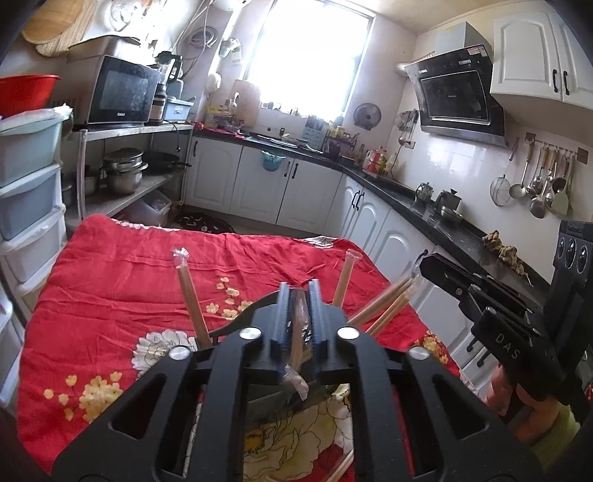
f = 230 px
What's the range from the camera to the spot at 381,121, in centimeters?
205.9 centimeters
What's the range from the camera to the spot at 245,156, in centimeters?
163.9 centimeters
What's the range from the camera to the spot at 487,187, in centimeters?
94.3 centimeters
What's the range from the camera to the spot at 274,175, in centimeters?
172.9 centimeters
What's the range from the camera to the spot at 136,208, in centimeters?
107.6 centimeters
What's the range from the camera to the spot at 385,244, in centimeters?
104.3 centimeters
